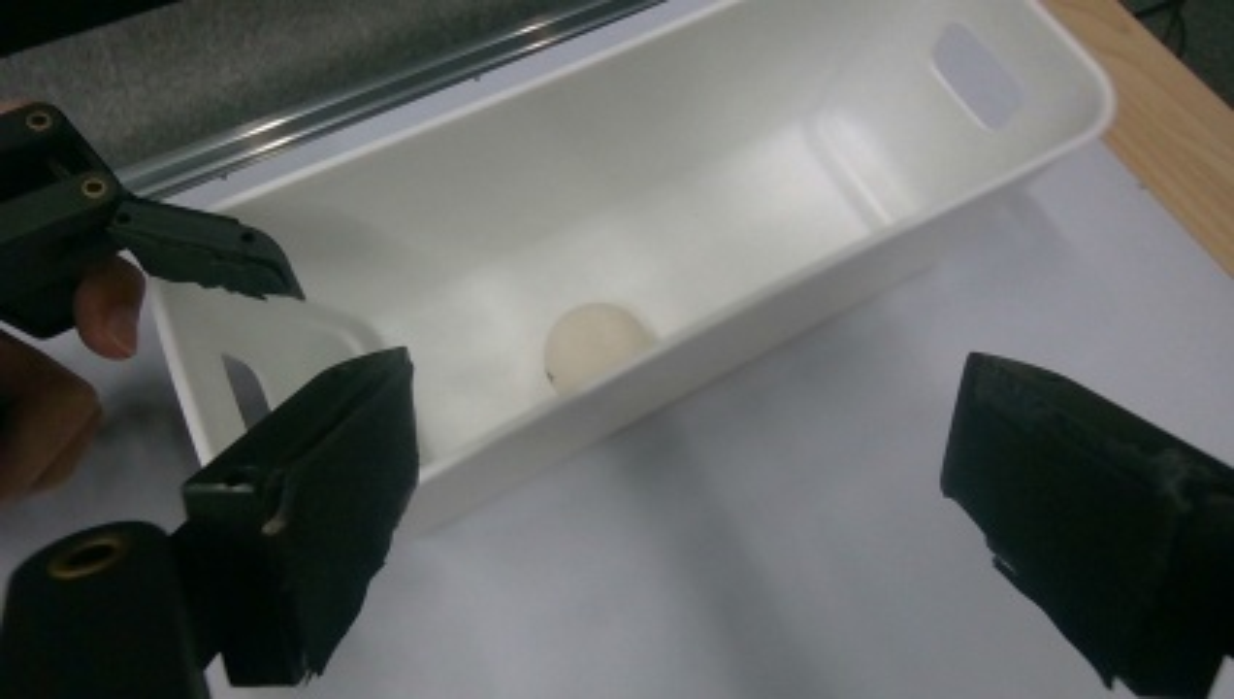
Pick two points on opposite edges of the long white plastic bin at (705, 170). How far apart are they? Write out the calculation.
Actual size ≈ 27.7 cm
Edge pixels: (187, 407), (1080, 53)
Apparent size = √((1080 − 187)² + (407 − 53)²) = 961 px
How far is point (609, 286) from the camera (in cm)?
27.1
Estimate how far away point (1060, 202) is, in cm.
29.0
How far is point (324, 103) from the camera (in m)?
1.11
